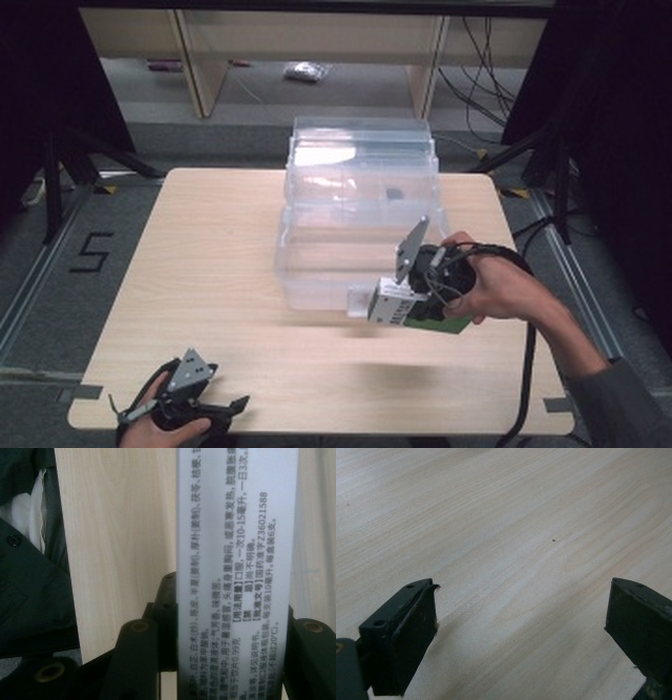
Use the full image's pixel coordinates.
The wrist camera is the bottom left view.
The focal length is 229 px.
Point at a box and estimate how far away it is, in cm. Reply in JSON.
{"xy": [236, 527], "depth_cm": 5.9}
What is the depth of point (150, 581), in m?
0.26
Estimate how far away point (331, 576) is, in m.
0.28
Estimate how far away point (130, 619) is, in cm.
26.5
